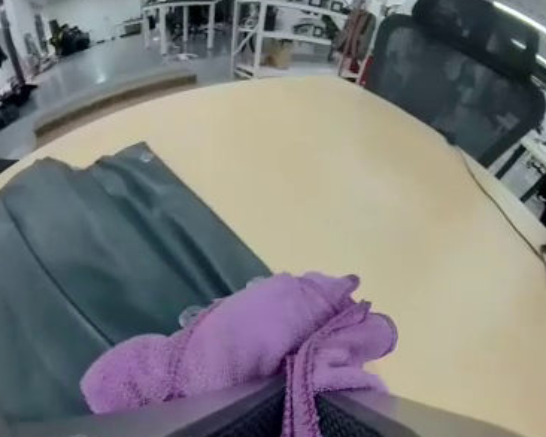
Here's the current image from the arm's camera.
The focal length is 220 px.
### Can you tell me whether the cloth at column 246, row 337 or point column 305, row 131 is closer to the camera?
cloth at column 246, row 337

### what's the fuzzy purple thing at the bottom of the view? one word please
cloth

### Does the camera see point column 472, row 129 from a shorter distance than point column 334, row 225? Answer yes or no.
No

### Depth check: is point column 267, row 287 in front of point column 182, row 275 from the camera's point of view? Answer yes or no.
Yes

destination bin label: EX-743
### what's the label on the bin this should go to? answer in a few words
EX-743

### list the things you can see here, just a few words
purple cloth, dark green sheet, table, black mesh chair, cable, white shelves

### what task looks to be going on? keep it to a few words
handling a cloth at a table

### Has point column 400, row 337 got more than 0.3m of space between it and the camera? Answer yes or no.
No

